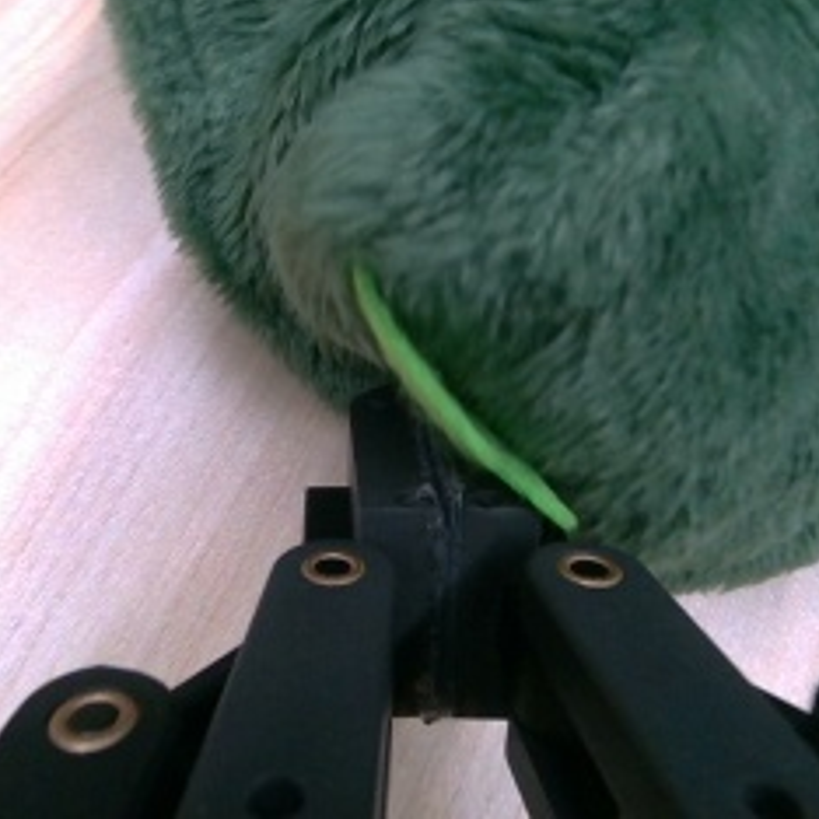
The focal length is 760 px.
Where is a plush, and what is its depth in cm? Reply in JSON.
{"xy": [687, 204], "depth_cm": 8.6}
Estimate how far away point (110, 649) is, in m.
0.107
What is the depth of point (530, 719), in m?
0.073
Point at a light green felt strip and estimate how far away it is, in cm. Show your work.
Position in the image: (446, 400)
Edges: (355, 296), (544, 517)
Size in the image = sqrt((544 - 355)**2 + (517 - 296)**2) = 291 px
True size ~ 3.1 cm
Depth = focal length * true size / size in the image = 760 * 3.1 / 291 = 8.1 cm
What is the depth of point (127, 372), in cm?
12.3
